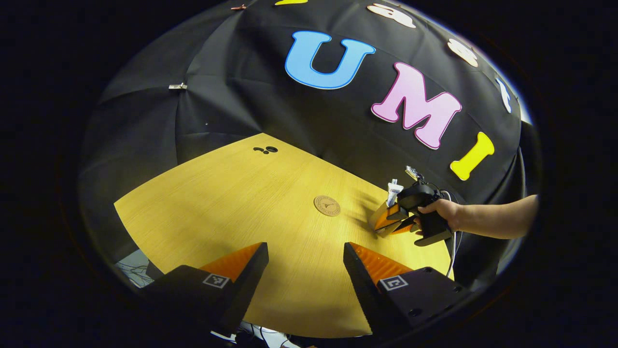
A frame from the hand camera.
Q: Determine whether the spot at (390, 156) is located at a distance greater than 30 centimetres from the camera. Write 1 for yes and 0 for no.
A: 1
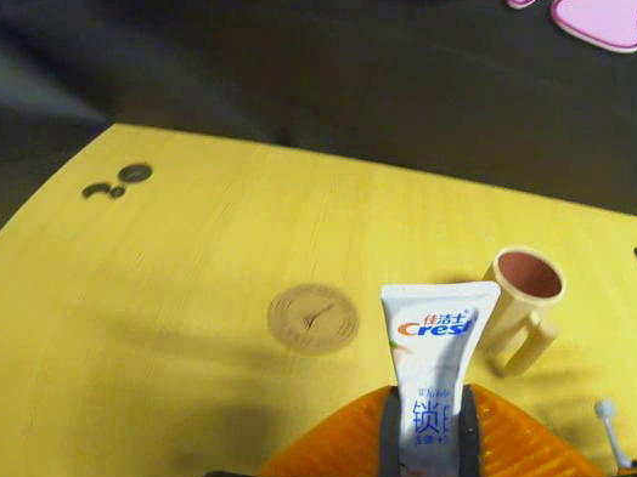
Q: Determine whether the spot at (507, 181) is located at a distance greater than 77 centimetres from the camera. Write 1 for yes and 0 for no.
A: 0
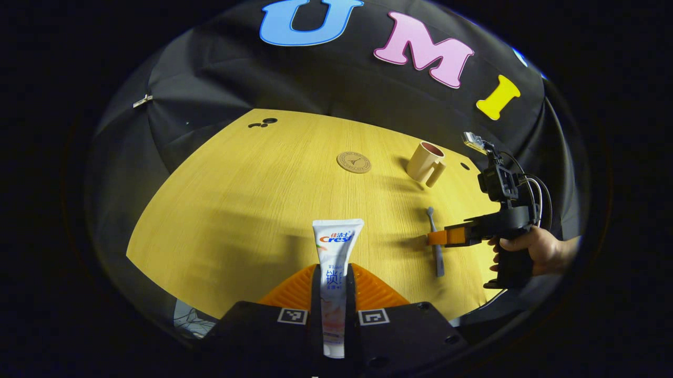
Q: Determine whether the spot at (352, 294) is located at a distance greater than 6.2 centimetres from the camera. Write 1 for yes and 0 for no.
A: 1
